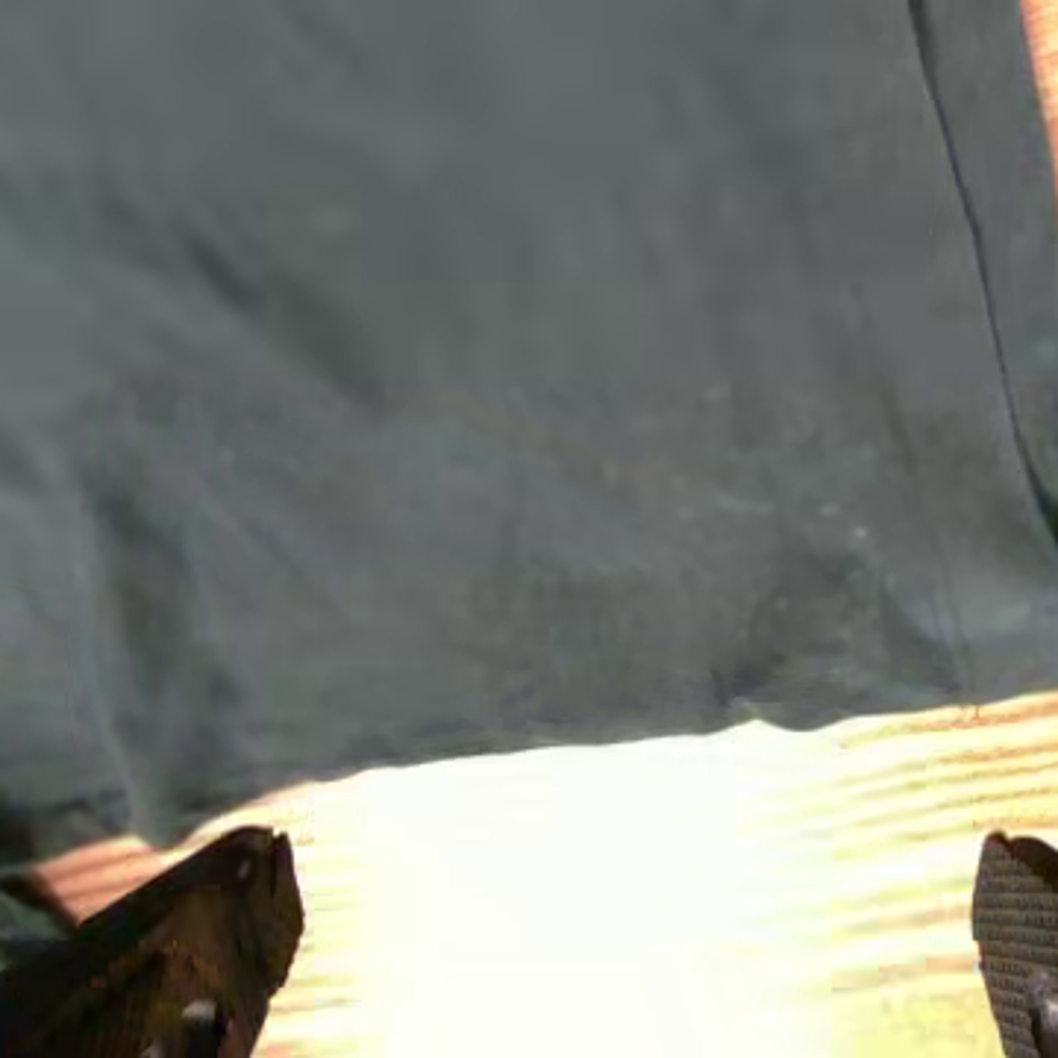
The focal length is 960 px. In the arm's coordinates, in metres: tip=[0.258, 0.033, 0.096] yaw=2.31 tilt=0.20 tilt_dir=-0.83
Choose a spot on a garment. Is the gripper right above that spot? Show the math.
Garment: at (386, 383)
Where the gripper would land: (745, 476)
Error right in the image ≈ -0.077 m
Error up in the image ≈ 0.013 m
Image right, in the arm's axes = (cos(yaw), sin(yaw)) = (cos(2.31), sin(2.31)) = (-0.674, 0.739)
Image up, in the arm's axes = (-sin(yaw), cos(yaw)) = (-0.739, -0.674)
Move = error right × image right + error up × image up = -0.077 × (-0.674, 0.739) + 0.013 × (-0.739, -0.674) = (0.042, -0.066) m
New position = tip + move = (0.258, 0.033) + (0.042, -0.066) = (0.300, -0.033) m
Distance to move = √(0.042² + (-0.066)²) = 0.078 m
Lined up (within 0.02 m)? 0.078 ≥ 0.02, so no
